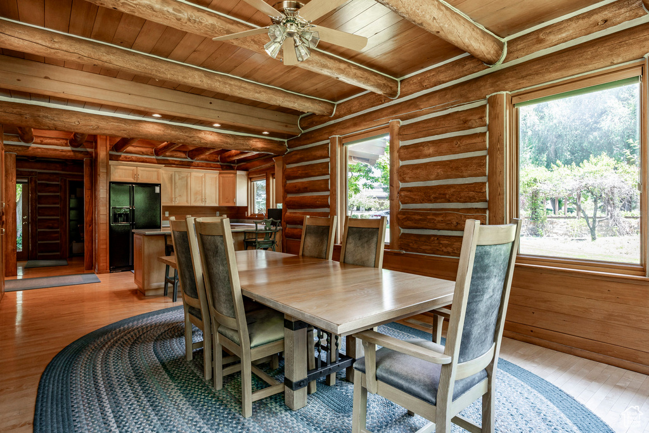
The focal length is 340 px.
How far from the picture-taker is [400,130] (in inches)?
165

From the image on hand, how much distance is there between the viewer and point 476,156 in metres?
3.40

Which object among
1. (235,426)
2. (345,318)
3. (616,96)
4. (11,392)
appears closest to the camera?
(345,318)

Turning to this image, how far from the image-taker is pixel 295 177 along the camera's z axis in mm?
6051

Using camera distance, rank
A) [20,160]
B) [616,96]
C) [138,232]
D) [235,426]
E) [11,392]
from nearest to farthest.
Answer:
[235,426] < [11,392] < [616,96] < [138,232] < [20,160]

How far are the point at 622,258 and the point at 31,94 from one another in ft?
21.1

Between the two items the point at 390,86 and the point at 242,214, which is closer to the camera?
the point at 390,86

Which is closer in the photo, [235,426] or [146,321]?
[235,426]

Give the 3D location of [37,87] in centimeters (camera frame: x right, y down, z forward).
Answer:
(-307, -138, 363)

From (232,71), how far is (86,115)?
2264 millimetres

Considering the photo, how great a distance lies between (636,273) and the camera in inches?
100

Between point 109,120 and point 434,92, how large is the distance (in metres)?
4.38

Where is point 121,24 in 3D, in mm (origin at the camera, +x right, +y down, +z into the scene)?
(-1744, -1649, 2908)

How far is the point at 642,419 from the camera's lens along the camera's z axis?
6.37ft

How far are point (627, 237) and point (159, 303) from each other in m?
5.01

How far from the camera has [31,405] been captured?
2104 millimetres

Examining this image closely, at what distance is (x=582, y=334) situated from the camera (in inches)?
108

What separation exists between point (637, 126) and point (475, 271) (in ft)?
7.92

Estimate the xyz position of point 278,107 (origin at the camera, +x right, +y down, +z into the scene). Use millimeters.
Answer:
(-735, -1743, 5414)

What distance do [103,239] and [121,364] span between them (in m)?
4.93

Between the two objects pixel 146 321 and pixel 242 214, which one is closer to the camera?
pixel 146 321

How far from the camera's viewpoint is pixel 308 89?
461cm

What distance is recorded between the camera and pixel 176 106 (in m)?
4.61
